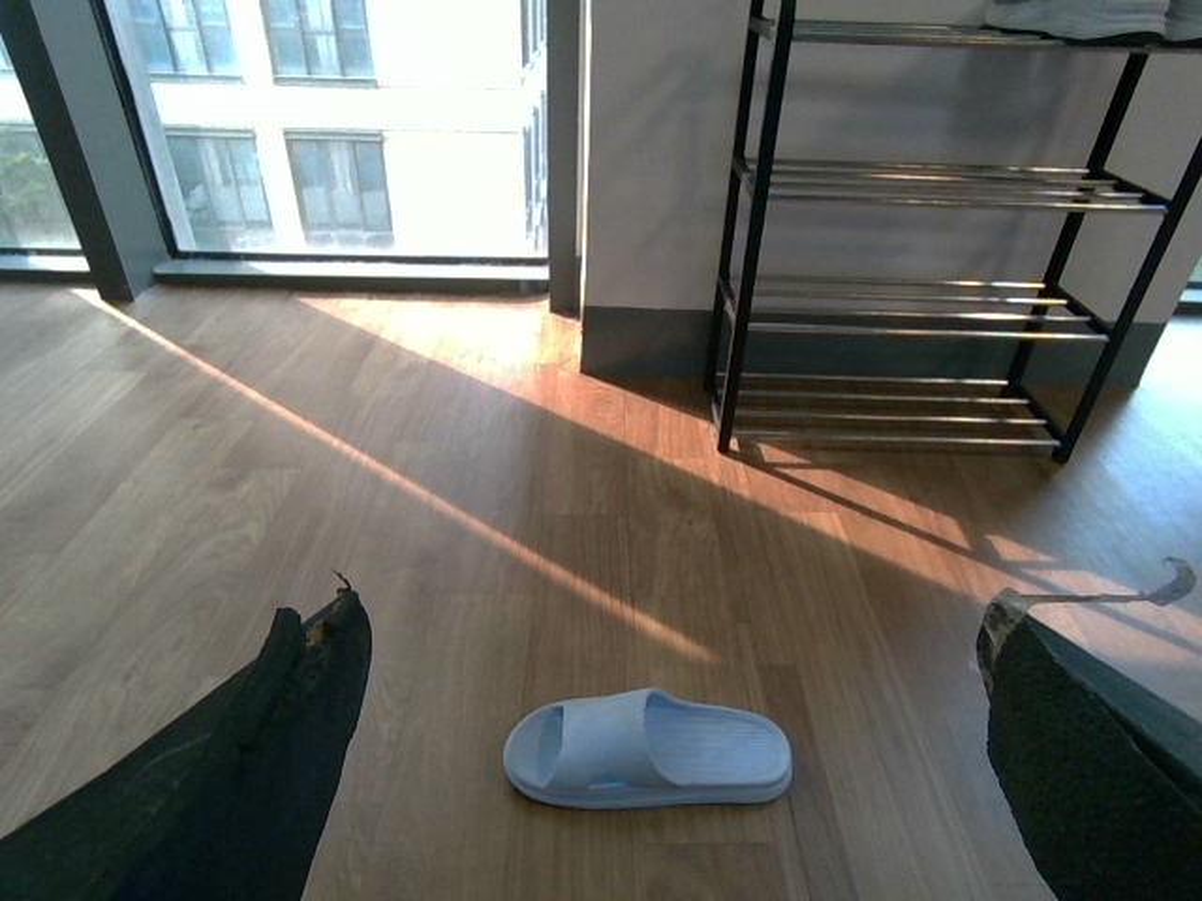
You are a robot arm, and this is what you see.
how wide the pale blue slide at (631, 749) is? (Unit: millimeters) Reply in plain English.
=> The estimated width of the pale blue slide at (631, 749) is 91 millimeters.
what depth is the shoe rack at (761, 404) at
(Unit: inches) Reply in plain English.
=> The z-distance from the camera to the shoe rack at (761, 404) is 46.0 inches.
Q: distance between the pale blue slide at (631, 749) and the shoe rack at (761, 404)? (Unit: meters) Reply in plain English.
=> The pale blue slide at (631, 749) and the shoe rack at (761, 404) are 0.684 meters apart.
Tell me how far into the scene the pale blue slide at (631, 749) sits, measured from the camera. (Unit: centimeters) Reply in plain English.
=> Seen from the camera, the pale blue slide at (631, 749) lies at a depth of 60.9 centimeters.
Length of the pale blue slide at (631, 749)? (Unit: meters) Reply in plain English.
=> The object referred to as the pale blue slide at (631, 749) is roughly 0.241 meters long.
